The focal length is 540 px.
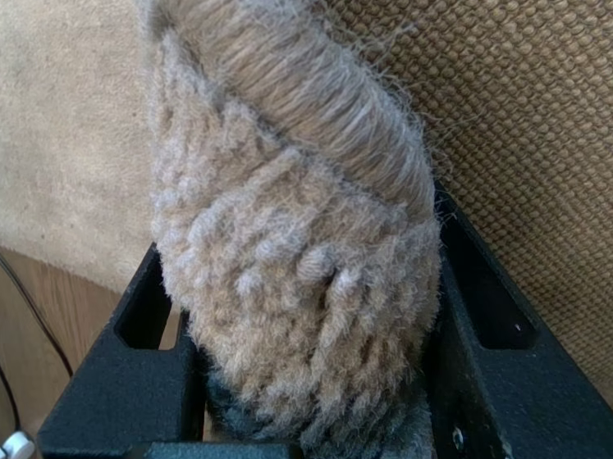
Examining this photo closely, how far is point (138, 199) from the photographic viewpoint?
0.531 m

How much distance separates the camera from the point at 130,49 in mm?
463

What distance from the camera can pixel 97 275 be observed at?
61.0 cm

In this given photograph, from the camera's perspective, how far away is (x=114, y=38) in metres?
0.467

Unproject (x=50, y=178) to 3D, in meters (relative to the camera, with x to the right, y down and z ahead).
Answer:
(-0.305, -0.060, 0.602)

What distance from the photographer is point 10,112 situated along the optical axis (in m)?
0.599

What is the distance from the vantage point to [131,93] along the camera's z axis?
48.3 centimetres

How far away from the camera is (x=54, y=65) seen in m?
0.526

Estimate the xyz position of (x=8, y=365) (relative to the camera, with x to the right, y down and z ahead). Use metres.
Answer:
(-0.487, 0.222, 0.825)

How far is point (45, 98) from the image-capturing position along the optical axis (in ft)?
1.821

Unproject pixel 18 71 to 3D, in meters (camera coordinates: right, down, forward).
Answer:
(-0.325, -0.178, 0.562)

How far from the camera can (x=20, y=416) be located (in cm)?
86.1
